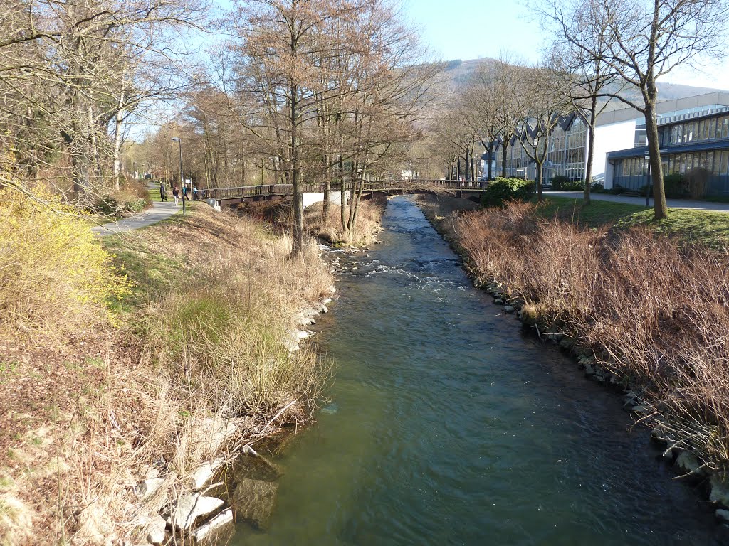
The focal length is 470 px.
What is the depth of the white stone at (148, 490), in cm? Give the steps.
Edge pixels: (138, 497), (164, 478)
Real size ≈ 36.3 cm
Size in pixels = √((164 - 138)² + (497 - 478)²) = 32 px
Distance = focal length · real size / size in pixels = 470 · 36.3 / 32 = 533.2 cm
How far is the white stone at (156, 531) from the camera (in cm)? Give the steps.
Edge pixels: (157, 516), (155, 545)
Real size ≈ 31.5 cm
Size in pixels = √((157 - 155)² + (545 - 516)²) = 29 px
Distance = focal length · real size / size in pixels = 470 · 31.5 / 29 = 510.5 cm
